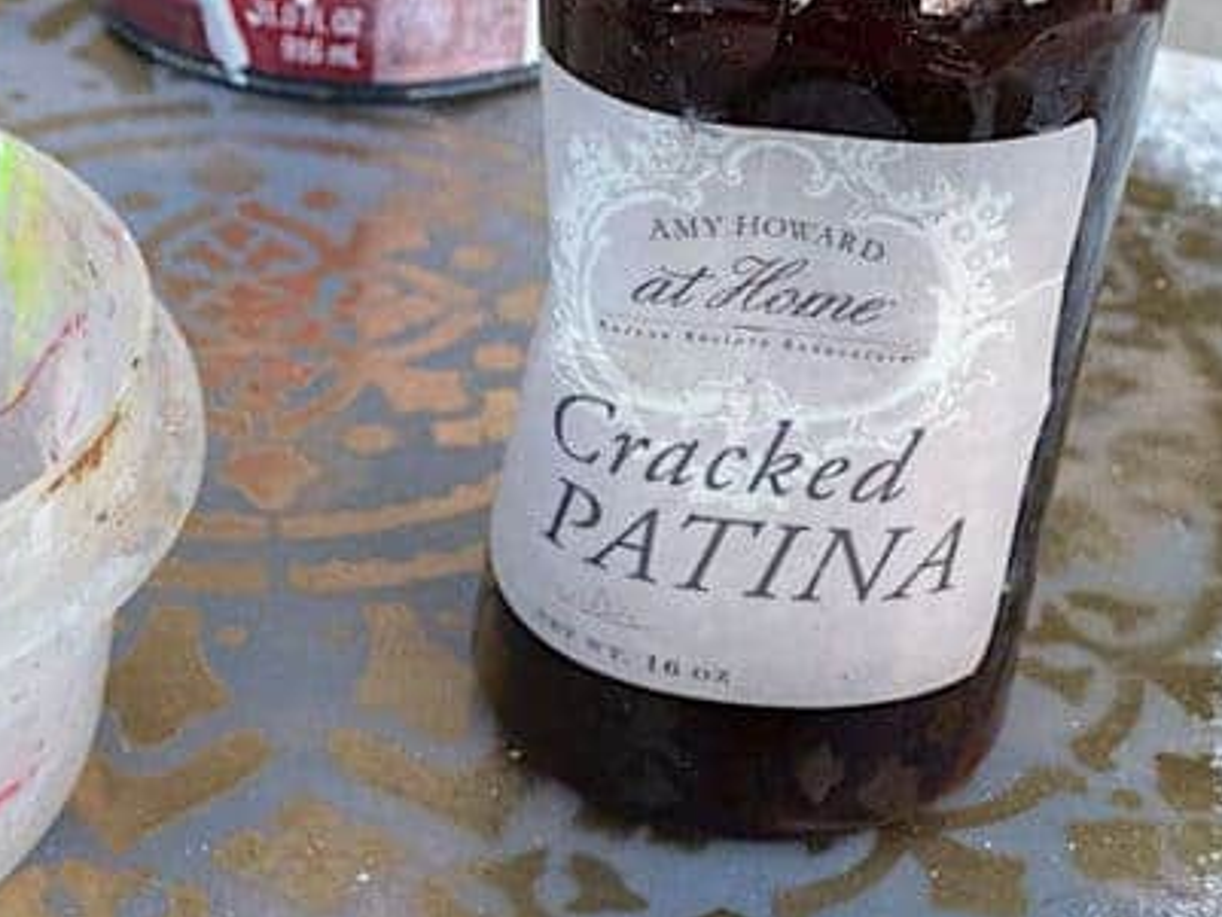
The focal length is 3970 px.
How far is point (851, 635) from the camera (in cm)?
49.4
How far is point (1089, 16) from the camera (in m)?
0.462
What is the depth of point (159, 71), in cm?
72.6
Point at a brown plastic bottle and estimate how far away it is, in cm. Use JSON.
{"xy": [818, 162], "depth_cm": 46.2}
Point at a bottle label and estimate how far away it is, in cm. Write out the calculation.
Position in the image: (781, 397)
Endpoints: (662, 693), (891, 144)
Apparent size = √((891 − 662)² + (693 − 144)²) = 595 px
Actual size ≈ 7.2 cm
Depth = focal length × actual size ÷ apparent size = 3970 × 7.2 ÷ 595 = 48.0 cm
